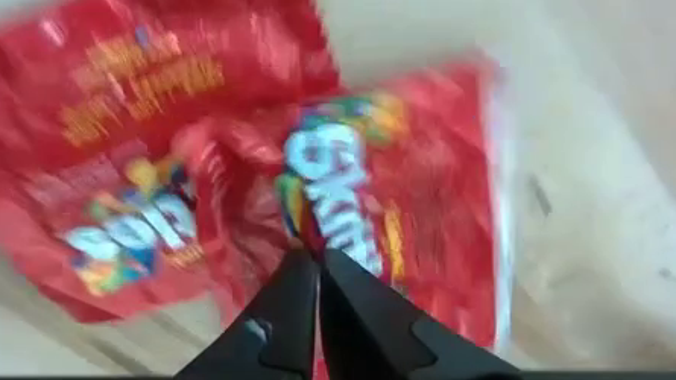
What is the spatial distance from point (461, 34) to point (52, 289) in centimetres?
11.1

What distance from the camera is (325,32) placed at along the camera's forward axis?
0.105 m

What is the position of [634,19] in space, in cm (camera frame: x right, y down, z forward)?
(6.5, -3.8, 11.7)

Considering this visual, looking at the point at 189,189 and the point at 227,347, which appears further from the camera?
the point at 189,189

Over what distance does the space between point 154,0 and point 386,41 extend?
49 mm

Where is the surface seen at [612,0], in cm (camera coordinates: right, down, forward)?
(5.9, -4.1, 11.5)

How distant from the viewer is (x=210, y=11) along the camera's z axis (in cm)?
9.5

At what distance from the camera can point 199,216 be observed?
0.108 metres

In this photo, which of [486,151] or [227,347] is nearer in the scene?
[227,347]

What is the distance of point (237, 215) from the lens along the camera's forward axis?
11.0cm

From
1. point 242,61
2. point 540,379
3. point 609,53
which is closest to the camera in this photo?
point 540,379

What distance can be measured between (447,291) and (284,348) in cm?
7.8

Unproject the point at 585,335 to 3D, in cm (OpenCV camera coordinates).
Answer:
(7.2, 4.3, 15.4)

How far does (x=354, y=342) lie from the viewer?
77 mm

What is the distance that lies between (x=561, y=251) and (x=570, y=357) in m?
0.039

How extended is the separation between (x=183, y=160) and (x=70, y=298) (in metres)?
0.046

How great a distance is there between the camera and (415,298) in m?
0.129

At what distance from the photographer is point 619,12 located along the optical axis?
0.116 meters

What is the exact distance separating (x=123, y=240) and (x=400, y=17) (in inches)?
3.09

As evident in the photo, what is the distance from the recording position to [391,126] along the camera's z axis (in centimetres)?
11.0

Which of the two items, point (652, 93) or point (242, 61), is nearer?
point (242, 61)

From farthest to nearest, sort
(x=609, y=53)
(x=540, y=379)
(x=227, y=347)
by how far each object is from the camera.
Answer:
1. (x=609, y=53)
2. (x=227, y=347)
3. (x=540, y=379)

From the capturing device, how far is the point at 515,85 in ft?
0.388
